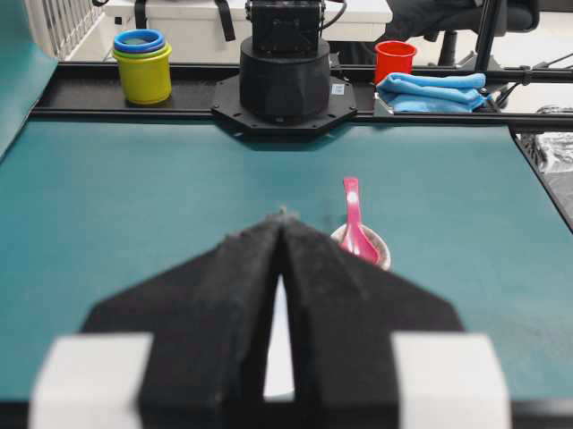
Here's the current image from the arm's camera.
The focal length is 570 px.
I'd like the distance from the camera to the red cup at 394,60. 86.0 centimeters.
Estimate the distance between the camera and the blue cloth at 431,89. 82.1 centimeters.
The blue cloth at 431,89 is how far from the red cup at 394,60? 8.0 centimeters.
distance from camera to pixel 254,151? 68.6 centimeters.
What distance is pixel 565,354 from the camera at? 42.7 centimeters.
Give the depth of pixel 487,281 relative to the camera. 49.6 centimeters.
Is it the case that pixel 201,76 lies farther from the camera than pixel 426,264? Yes.
